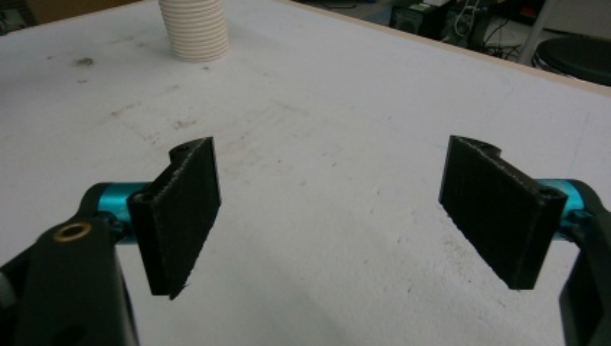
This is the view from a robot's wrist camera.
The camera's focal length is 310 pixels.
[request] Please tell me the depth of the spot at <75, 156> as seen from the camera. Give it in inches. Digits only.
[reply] 10.2
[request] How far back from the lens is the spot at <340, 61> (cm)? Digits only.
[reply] 38.8
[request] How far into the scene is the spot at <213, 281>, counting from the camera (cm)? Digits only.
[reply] 18.1
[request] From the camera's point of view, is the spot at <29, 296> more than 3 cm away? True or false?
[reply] True.
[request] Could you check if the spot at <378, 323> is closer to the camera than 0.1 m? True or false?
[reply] False.
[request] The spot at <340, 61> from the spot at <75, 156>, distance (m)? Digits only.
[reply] 0.296
